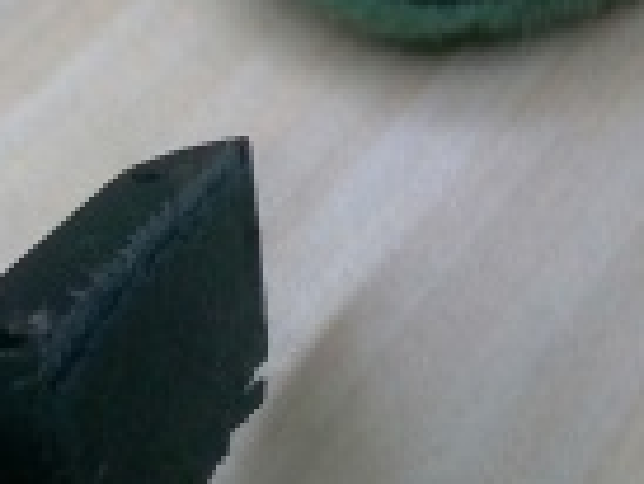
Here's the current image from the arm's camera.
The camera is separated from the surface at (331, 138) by 12.6 cm.
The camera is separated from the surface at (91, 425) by 6.7 cm.
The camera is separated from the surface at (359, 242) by 12.0 cm.
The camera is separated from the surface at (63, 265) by 7.2 cm.
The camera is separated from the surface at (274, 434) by 11.4 cm.
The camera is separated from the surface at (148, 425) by 7.4 cm.
